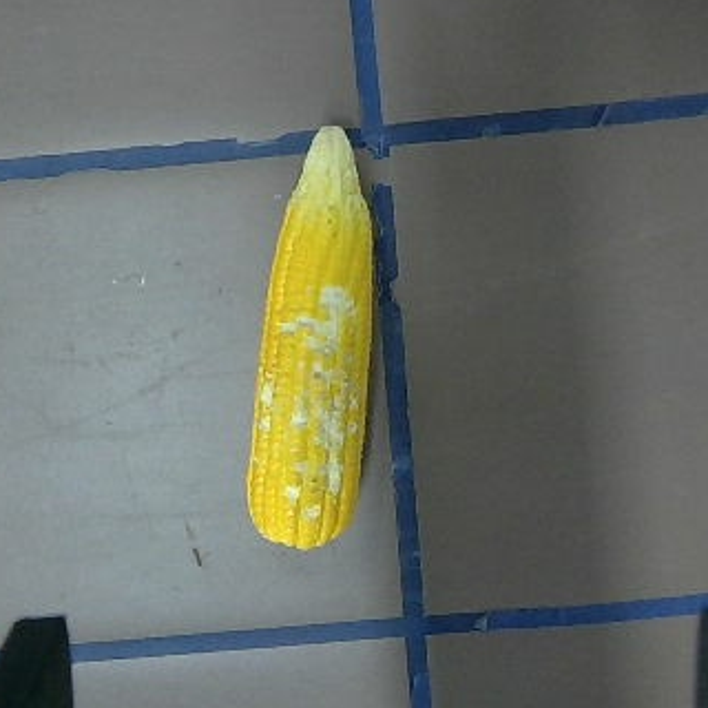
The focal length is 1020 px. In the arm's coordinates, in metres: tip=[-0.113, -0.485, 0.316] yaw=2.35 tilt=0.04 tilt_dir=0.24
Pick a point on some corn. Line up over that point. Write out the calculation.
Corn: pixel (313, 381)
Going straight down, the gripper lands at: (338, 310)
Error right in the image: about -0.011 m
Error up in the image: about -0.030 m
Image right, in the arm's axes = (cos(yaw), sin(yaw)) = (cos(2.35), sin(2.35)) = (-0.703, 0.711)
Image up, in the arm's axes = (-sin(yaw), cos(yaw)) = (-0.711, -0.703)
Move = error right * image right + error up * image up = -0.011 * (-0.703, 0.711) + (-0.030) * (-0.711, -0.703) = (0.029, 0.013) m
New position = tip + move = (-0.113, -0.485) + (0.029, 0.013) = (-0.084, -0.472) m
Distance to move = sqrt(0.029^2 + 0.013^2) = 0.032 m
Lined up before moving (within 0.02 m)? 0.032 >= 0.02, so no
